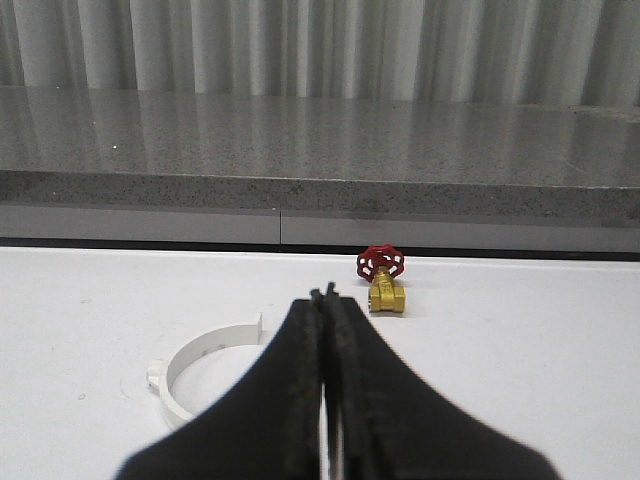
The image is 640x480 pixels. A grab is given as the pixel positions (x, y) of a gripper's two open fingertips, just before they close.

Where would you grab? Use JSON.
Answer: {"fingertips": [[164, 348], [221, 356]]}

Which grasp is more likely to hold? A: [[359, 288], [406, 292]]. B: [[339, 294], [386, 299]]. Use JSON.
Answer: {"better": "A", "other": "finger_hits_object"}

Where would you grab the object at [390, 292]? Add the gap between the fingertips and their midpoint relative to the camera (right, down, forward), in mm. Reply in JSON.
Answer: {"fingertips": [[357, 288], [419, 274]], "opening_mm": 76, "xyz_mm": [72, 67, 513]}

